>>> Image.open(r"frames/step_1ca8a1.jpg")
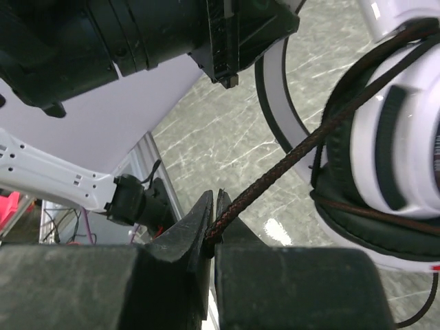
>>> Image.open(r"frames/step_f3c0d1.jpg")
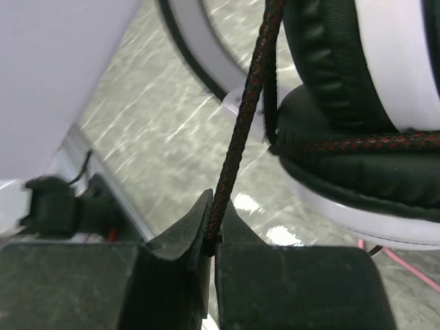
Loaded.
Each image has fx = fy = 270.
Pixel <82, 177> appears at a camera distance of 0.554 metres.
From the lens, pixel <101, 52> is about 0.605 metres away.
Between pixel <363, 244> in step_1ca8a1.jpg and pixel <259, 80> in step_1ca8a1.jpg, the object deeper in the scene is pixel <259, 80> in step_1ca8a1.jpg.
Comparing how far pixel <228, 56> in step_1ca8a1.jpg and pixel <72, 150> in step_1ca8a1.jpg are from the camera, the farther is pixel <72, 150> in step_1ca8a1.jpg.
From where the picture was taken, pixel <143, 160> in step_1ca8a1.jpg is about 0.741 metres away.
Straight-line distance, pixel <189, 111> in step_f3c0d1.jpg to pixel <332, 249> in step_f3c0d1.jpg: 0.410 metres.
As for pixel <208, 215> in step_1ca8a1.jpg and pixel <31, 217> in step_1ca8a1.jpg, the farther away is pixel <31, 217> in step_1ca8a1.jpg.
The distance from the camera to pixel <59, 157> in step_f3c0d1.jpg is 0.646 metres.
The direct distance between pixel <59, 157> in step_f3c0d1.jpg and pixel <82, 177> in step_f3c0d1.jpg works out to 0.146 metres.
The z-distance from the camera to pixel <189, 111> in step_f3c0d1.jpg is 0.427 metres.
